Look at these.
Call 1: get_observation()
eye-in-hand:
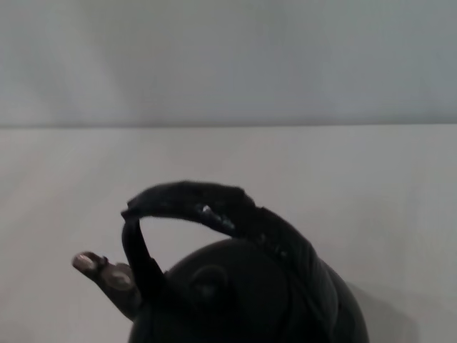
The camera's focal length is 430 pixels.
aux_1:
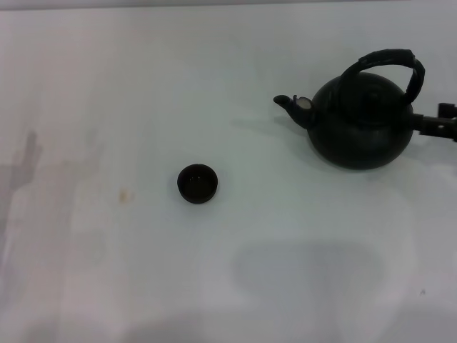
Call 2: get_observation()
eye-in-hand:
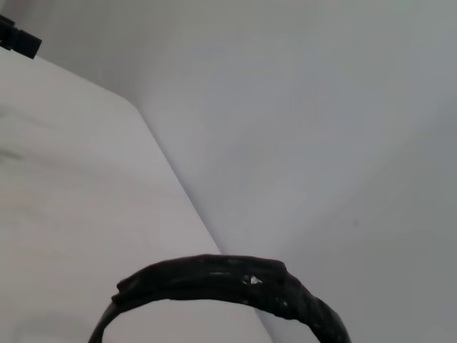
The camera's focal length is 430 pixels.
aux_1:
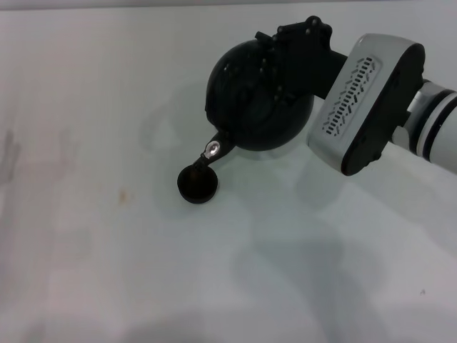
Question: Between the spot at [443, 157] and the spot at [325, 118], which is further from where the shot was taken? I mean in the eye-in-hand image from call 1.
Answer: spot at [325, 118]

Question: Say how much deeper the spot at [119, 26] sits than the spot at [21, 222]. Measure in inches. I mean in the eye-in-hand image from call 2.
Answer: 21.5

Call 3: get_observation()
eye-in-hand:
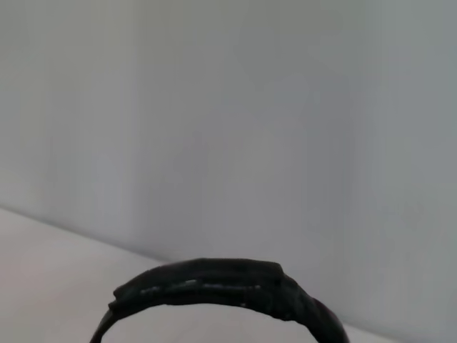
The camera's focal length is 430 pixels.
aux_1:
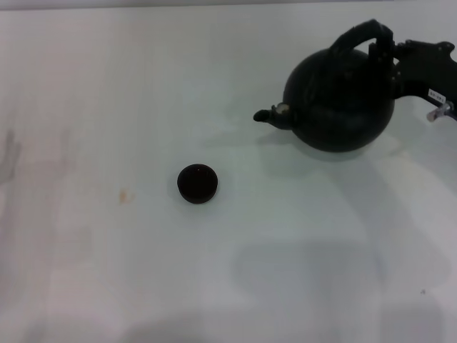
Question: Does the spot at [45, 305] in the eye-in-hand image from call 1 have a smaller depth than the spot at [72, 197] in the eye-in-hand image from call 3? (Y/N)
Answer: Y

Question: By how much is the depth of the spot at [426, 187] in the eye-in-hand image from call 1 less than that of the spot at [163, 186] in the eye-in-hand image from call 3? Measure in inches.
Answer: 6.8

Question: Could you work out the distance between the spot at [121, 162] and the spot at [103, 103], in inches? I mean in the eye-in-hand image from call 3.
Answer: 3.0

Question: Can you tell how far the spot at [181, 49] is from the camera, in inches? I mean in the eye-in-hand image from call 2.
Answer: 29.4

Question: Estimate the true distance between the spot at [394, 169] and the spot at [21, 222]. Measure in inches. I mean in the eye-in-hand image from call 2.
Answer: 14.0

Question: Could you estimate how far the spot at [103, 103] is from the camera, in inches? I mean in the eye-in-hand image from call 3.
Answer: 21.3

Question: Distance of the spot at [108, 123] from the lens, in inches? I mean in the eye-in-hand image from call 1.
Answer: 25.8

